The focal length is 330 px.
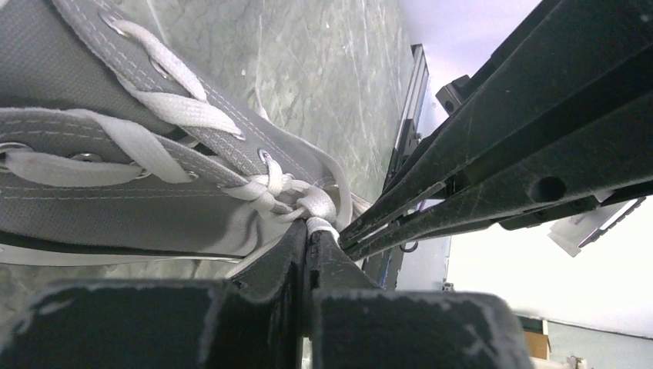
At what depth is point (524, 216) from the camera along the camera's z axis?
0.488 ft

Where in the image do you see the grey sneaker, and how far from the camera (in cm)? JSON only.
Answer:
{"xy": [116, 207], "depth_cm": 11.1}

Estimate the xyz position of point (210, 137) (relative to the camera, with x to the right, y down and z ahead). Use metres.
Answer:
(-0.039, -0.017, 0.113)

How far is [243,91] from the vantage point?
20.8 cm

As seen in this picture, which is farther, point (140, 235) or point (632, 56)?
point (140, 235)

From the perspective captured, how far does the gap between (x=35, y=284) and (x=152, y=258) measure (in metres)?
0.037

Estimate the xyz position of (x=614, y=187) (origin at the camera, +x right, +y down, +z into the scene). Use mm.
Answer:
(79, 0, 90)

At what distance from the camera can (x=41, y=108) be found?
0.080 meters

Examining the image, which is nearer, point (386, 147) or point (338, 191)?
point (338, 191)

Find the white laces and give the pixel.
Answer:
[185, 111]

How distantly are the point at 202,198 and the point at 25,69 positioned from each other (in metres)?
0.067

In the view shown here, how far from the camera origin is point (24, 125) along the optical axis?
0.079 meters

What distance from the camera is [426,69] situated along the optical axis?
0.657m

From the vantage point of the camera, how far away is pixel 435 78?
68.0 centimetres

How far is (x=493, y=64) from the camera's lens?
135 mm

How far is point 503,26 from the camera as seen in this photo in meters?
0.555

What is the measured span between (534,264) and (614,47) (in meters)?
2.317

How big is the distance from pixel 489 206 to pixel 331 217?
2.55 inches
